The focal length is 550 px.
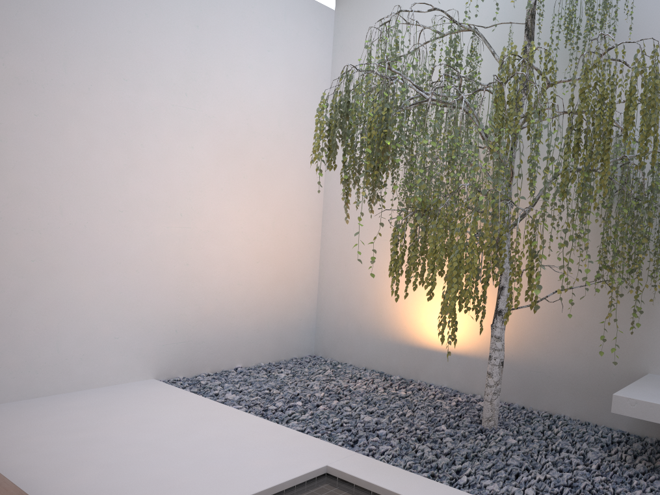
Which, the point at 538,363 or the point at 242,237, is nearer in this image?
the point at 538,363

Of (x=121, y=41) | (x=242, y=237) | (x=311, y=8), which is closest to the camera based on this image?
(x=121, y=41)

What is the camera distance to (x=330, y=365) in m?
5.11

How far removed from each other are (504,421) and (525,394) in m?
0.38

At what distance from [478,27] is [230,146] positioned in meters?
2.15

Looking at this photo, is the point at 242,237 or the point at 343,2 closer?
the point at 242,237

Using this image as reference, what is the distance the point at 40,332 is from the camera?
4030mm

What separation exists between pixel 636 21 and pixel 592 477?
2826mm

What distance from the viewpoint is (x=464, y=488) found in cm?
253

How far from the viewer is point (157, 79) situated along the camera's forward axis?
441 centimetres

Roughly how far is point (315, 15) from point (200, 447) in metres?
3.83

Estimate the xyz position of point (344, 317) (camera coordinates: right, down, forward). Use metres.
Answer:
(0.14, 0.65, 5.18)

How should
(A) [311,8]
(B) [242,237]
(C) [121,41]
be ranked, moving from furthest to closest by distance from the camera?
(A) [311,8], (B) [242,237], (C) [121,41]

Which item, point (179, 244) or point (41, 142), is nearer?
point (41, 142)

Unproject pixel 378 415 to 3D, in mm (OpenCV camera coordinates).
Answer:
(329, 1119, 3626)

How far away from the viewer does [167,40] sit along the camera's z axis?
4.44 m

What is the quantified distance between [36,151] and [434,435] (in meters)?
2.98

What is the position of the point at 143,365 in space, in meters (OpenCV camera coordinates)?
(-1.29, 0.87, 4.45)

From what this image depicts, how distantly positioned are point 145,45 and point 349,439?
3.05 metres

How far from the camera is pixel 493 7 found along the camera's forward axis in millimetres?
4092

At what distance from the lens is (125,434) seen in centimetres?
331

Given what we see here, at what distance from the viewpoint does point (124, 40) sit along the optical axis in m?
4.27

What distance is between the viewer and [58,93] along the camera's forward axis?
4.04m
